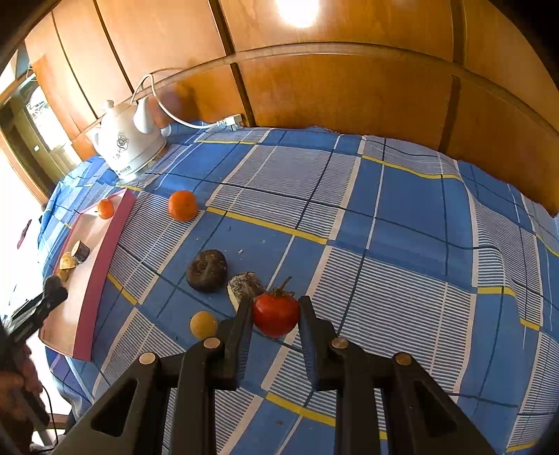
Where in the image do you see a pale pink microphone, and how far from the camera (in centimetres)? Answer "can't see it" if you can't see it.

can't see it

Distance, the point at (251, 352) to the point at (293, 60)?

Approx. 40.9 cm.

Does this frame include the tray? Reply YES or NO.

YES.

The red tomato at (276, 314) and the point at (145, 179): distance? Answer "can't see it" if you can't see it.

Approx. 40.5 cm.

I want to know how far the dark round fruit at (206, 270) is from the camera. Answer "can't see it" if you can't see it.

Approx. 19.6 cm.

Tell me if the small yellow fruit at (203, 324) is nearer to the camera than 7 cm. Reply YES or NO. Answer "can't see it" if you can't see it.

NO.

